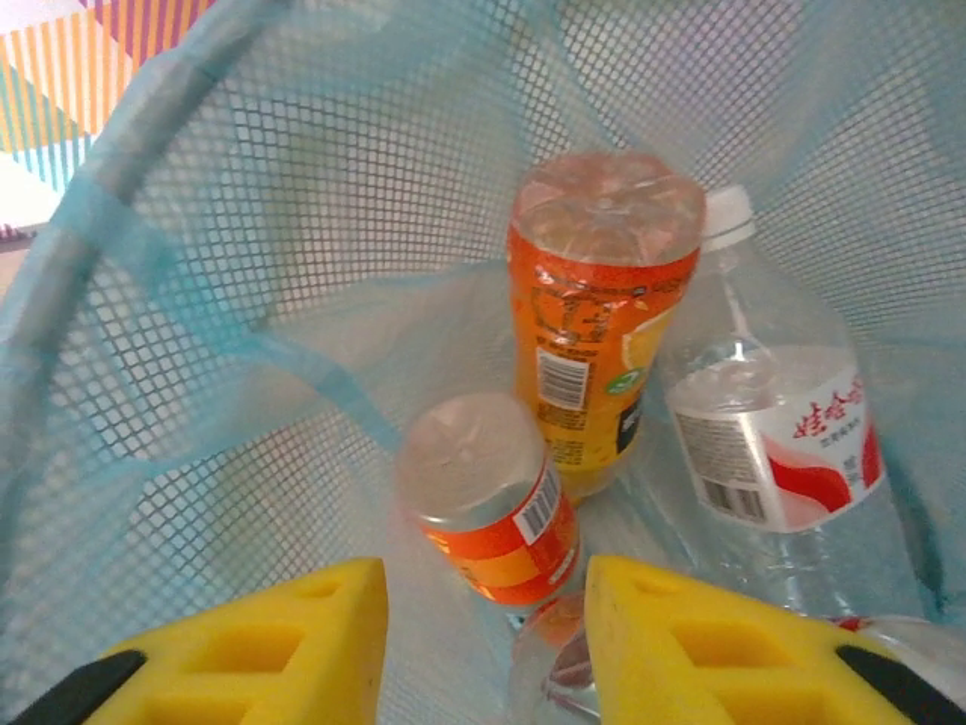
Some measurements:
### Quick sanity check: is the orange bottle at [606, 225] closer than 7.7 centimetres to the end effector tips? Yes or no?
No

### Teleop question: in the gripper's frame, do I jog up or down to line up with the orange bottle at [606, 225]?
Up

